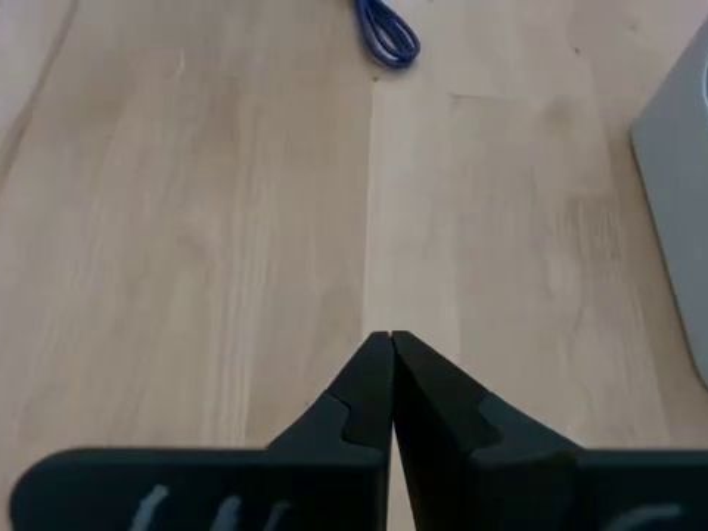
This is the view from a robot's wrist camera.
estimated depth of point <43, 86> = 264 mm
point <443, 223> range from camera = 251 mm
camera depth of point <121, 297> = 219 mm
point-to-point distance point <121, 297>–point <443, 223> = 162 mm
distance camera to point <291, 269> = 232 mm
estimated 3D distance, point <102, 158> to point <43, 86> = 64 mm
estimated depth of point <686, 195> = 233 mm
